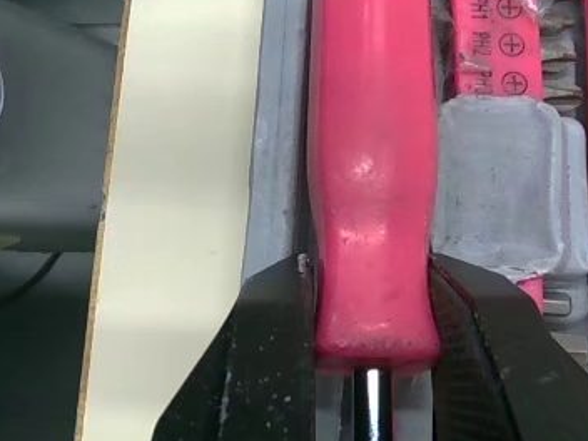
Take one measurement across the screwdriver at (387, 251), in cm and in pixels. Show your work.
Real size ≈ 1.6 cm
Endpoints: (317, 252), (427, 251)
Size in pixels = √((427 - 317)² + (252 - 251)²) = 110 px
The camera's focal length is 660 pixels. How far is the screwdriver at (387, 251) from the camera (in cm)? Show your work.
Depth = focal length · real size / size in pixels = 660 · 1.6 / 110 = 9.6 cm
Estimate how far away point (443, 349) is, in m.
0.087
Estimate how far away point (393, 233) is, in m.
0.093
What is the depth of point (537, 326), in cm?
7.6
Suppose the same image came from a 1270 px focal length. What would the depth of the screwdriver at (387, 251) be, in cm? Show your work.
Depth = focal length · real size / size in pixels = 1270 · 1.6 / 110 = 18.5 cm
